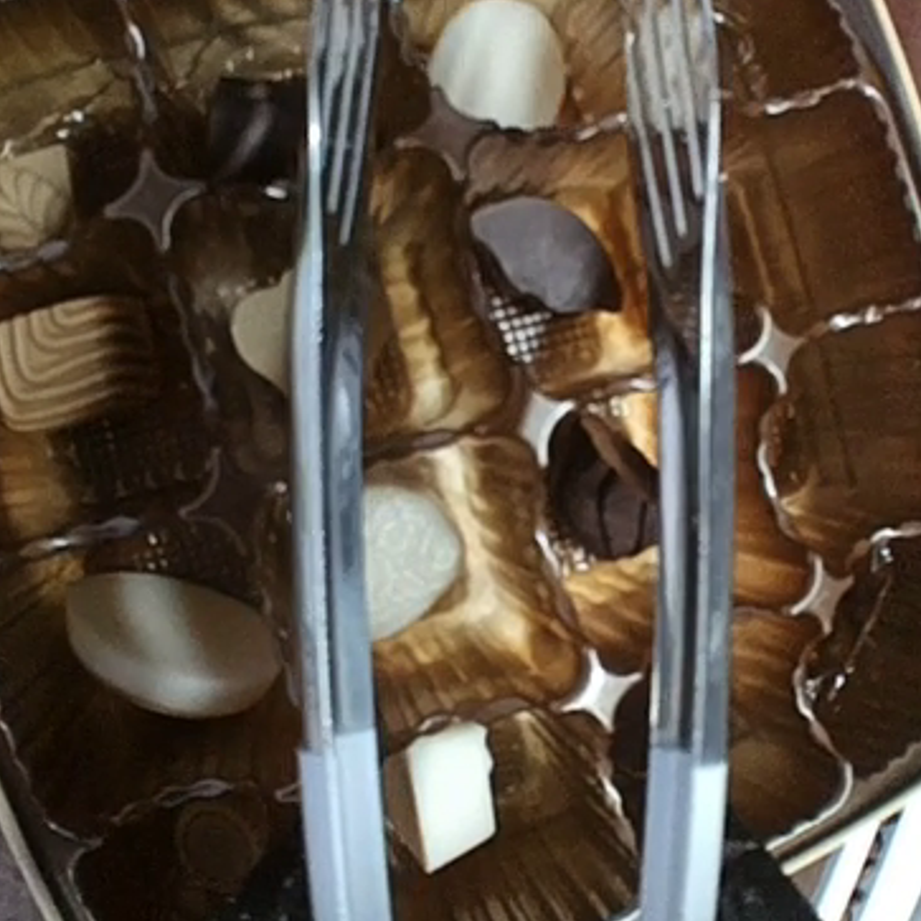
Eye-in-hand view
1. To centre the gold tin at (64, 100) by trimming the frame, which side should I trim, left or right?
right
2. Pulling the gold tin at (64, 100) toward the side edge of the photo it's closest to: right or left?
left
